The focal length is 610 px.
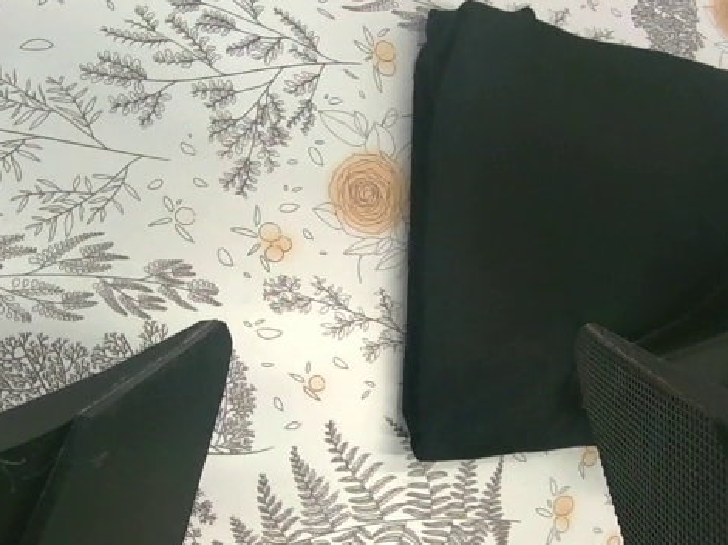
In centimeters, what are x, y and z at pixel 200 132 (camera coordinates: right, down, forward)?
(-7.1, -6.1, 26.7)

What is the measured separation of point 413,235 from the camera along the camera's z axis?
295 millimetres

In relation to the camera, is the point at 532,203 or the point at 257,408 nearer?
the point at 257,408

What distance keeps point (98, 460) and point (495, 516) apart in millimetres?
260

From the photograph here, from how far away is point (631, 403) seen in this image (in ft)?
0.37

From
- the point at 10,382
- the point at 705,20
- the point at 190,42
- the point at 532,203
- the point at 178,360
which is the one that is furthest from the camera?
the point at 705,20

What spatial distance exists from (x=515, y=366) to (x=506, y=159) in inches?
4.19

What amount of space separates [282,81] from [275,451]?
0.17 meters

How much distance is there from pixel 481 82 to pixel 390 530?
226 millimetres

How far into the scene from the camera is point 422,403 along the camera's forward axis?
284 millimetres

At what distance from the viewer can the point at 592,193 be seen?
0.33 metres

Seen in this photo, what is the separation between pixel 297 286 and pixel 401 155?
0.270 ft

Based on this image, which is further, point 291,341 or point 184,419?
point 291,341

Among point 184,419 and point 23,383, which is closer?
point 184,419

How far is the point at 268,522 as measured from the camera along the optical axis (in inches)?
10.69

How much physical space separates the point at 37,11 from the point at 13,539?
0.783ft

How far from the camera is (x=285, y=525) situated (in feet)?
0.90

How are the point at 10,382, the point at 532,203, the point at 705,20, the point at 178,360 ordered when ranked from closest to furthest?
the point at 178,360 → the point at 10,382 → the point at 532,203 → the point at 705,20

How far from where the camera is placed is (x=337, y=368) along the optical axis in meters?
0.28

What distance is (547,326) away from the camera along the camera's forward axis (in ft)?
1.02

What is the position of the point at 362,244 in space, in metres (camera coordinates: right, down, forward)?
(0.000, -0.013, 0.290)

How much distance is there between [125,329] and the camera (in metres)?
0.26

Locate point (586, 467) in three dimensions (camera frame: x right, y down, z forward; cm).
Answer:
(12.3, 10.8, 32.8)
